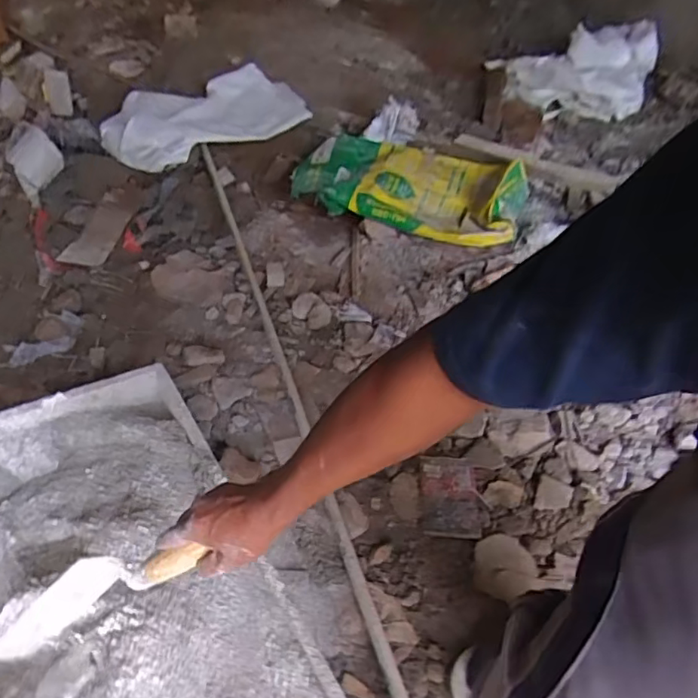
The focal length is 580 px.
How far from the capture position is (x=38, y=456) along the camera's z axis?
856 millimetres

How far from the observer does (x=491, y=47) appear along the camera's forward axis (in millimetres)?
2482

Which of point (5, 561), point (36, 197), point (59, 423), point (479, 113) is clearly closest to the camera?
point (5, 561)

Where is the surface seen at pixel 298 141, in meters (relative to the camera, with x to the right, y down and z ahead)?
(-0.157, -0.593, 1.777)

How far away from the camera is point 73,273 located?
1342 millimetres

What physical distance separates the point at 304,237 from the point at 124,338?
20.75 inches

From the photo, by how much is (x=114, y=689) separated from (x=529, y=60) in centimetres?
201.4

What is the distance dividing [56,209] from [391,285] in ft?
3.041

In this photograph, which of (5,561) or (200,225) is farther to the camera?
(200,225)

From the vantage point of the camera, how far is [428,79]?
212.1 cm

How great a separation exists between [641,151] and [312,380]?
125.9 centimetres

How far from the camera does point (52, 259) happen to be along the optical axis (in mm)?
1406

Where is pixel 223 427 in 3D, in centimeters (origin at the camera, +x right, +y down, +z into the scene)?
(-23.9, 15.1, 106.6)

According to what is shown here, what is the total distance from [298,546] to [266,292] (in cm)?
64.1

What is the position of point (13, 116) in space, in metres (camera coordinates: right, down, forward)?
(-1.036, -0.703, 1.789)

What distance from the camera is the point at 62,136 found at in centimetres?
175.9

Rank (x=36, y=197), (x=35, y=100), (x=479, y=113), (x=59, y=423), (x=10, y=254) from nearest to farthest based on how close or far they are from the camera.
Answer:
(x=59, y=423), (x=10, y=254), (x=36, y=197), (x=35, y=100), (x=479, y=113)

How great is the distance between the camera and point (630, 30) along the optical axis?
1.875m

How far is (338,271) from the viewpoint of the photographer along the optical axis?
1.437 m

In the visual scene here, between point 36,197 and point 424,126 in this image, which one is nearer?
point 36,197

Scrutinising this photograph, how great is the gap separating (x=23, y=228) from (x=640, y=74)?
1.816 m

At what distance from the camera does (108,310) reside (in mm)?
1307

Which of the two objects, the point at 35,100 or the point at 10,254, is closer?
the point at 10,254
